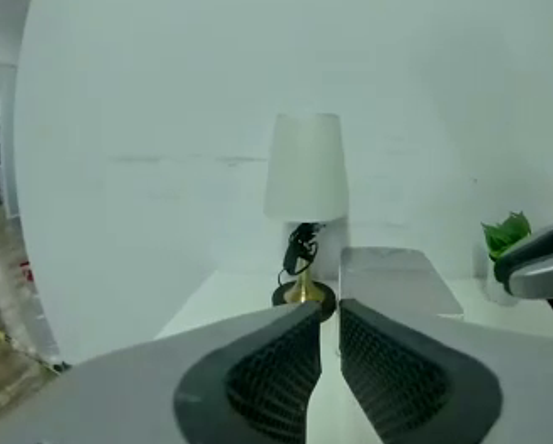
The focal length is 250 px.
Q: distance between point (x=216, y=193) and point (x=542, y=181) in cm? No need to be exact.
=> roughly 86 cm
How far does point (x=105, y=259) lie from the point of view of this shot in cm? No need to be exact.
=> roughly 80 cm
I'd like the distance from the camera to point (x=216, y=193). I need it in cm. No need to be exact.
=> roughly 64 cm
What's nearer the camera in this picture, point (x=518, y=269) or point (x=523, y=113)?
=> point (x=518, y=269)
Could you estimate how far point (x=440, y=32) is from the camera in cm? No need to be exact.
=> roughly 41 cm
